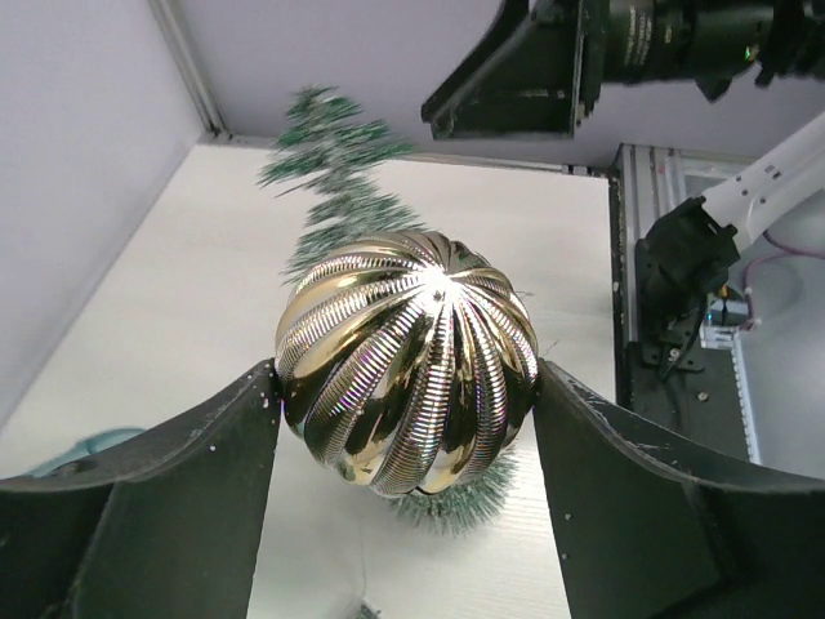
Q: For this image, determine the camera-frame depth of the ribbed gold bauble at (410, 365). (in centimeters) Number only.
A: 12.4
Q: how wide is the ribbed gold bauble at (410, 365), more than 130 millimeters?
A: No
